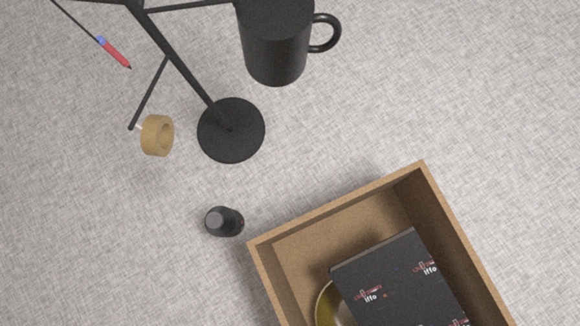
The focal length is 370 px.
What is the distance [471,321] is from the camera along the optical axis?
67.4 cm

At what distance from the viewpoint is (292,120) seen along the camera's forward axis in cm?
82.9

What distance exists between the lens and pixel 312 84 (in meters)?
0.843

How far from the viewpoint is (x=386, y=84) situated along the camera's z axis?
0.830 m

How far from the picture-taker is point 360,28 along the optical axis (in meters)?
0.862

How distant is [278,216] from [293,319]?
0.237 metres

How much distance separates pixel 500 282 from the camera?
2.398 ft

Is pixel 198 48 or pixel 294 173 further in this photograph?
pixel 198 48

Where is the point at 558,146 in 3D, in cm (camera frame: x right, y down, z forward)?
(56.2, -3.4, 77.6)

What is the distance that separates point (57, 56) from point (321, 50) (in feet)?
2.500

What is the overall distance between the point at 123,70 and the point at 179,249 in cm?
44.7

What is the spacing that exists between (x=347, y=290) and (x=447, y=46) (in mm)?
584

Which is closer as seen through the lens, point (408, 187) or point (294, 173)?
point (408, 187)

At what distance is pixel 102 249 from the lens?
80.0 centimetres

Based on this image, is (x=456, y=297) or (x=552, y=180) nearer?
(x=456, y=297)

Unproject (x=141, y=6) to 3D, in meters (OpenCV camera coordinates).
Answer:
(-0.159, -0.168, 0.396)

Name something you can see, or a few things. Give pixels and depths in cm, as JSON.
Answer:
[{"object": "pen", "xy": [113, 52], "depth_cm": 50.4}, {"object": "bottle", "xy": [224, 222], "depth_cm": 67.4}, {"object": "mug", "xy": [280, 37], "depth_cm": 36.1}]

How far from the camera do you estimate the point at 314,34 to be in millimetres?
867
